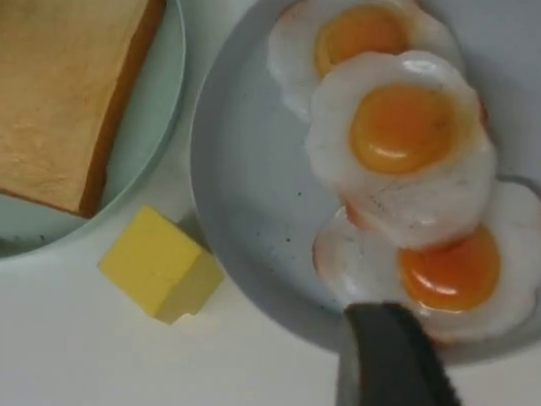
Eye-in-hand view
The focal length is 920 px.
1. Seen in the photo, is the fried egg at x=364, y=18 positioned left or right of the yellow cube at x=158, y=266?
Right.
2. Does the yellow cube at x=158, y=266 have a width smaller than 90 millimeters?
Yes.
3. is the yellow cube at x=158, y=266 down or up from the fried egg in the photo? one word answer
Down.
